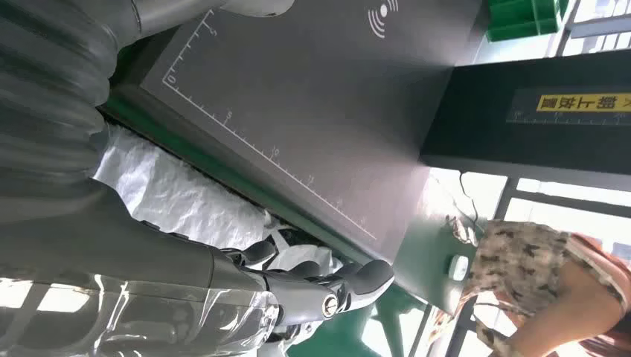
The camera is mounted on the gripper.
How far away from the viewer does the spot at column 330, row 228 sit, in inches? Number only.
14.5
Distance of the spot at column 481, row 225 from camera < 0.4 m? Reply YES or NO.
NO
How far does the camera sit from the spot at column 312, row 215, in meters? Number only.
0.341
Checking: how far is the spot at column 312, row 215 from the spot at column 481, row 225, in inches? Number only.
21.9
